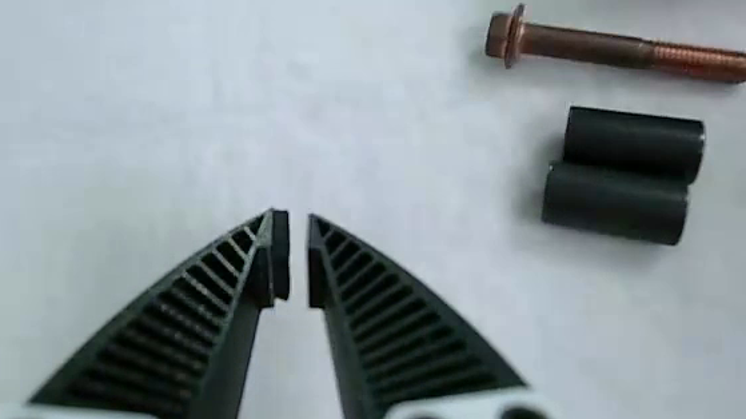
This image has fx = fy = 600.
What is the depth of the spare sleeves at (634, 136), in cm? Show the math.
Real span: about 1.5 cm
Endpoints: (629, 169), (638, 114)
Span in pixels = sqrt((638 - 629)^2 + (169 - 114)^2) = 56 px
Depth = focal length * real span / span in pixels = 600 * 1.5 / 56 = 16.1 cm
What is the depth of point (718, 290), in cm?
15.3
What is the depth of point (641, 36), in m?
0.190
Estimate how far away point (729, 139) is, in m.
0.169
